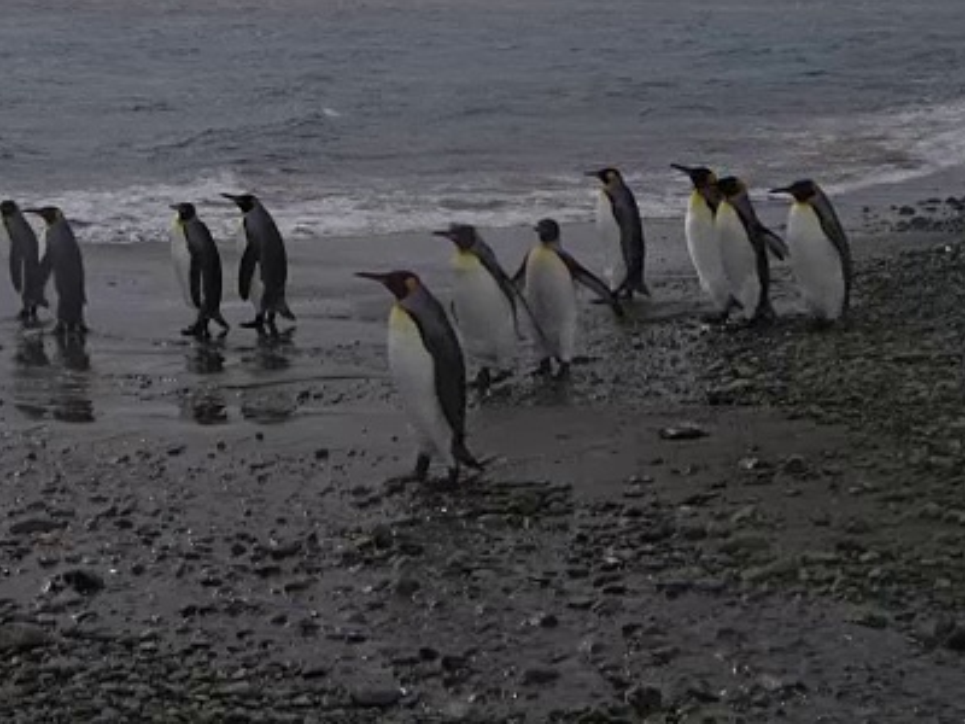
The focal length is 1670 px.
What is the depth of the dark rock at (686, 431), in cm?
636.7
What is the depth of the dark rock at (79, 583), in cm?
492.6
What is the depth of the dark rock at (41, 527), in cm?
546.1
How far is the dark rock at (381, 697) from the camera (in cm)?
412.5
